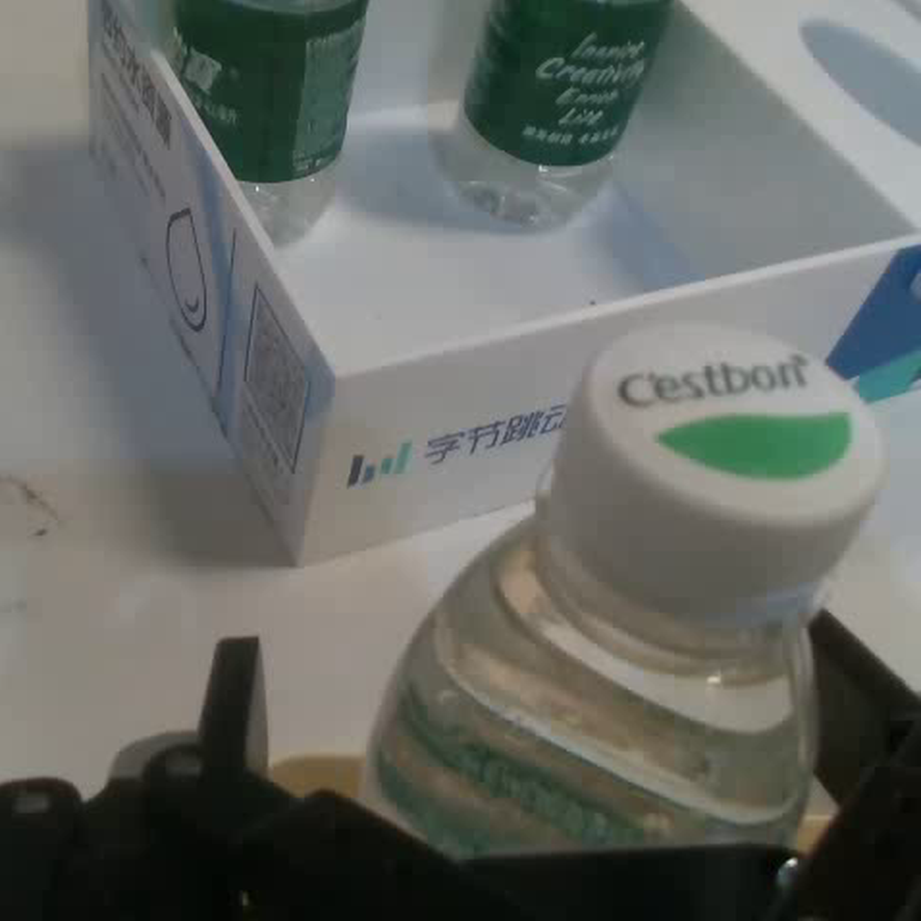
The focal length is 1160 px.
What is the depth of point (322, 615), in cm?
32.1
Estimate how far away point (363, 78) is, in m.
0.457
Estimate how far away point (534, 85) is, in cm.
39.1
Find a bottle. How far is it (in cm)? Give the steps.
Position in the image: (563, 62)
Opposite edges: (475, 67), (627, 122)
Span in the image = √((627 − 475)² + (122 − 67)²) = 162 px
Actual span ≈ 5.6 cm
Distance from the camera = focal length × actual span ÷ span in the image = 1160 × 5.6 ÷ 162 = 40.1 cm
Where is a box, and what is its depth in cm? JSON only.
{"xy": [392, 361], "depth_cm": 27.7}
